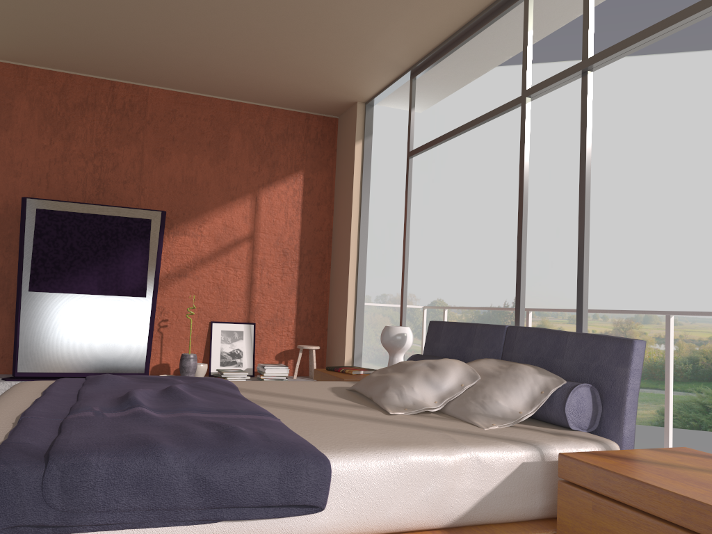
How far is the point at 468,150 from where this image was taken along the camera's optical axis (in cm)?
2312

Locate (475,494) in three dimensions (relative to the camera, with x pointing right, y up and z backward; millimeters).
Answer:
(386, -737, -1996)

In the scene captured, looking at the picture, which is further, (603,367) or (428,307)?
(428,307)

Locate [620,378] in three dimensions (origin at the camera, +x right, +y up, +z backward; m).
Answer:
(1.03, -0.43, -2.40)

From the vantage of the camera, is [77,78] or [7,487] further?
[77,78]

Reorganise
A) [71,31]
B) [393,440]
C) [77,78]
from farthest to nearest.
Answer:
[77,78], [71,31], [393,440]

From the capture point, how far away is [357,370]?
4238 millimetres

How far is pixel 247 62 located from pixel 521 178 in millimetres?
2897

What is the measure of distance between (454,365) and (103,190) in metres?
4.46

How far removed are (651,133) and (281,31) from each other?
1974cm

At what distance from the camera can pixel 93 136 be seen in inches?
235

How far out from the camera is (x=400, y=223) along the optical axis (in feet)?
77.8

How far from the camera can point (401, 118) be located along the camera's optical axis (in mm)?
24046

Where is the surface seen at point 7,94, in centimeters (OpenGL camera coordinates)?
(-324, 160, -573)

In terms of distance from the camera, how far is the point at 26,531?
1.52 m

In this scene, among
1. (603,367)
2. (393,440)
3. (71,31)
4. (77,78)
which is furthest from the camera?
(77,78)

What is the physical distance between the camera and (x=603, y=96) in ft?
71.5

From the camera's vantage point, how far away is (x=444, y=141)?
193 inches

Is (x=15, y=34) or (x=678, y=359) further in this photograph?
(x=678, y=359)

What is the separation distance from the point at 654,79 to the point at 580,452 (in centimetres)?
2266

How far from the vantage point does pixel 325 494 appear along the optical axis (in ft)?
5.80

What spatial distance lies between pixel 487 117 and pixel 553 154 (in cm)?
1912

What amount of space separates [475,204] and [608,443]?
21.1 m
